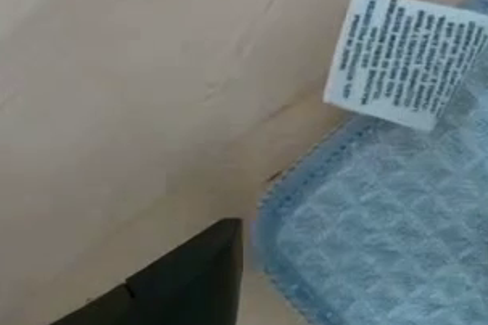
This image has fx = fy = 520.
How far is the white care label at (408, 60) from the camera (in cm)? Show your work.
Actual size ≈ 2.4 cm
Edges: (392, 121), (425, 2)
Size in the image = √((425 − 392)² + (121 − 2)²) = 123 px
Depth = focal length × actual size ÷ size in the image = 520 × 2.4 ÷ 123 = 10.1 cm
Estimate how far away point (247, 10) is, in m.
0.108
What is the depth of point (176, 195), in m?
0.113
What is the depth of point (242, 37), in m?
0.109
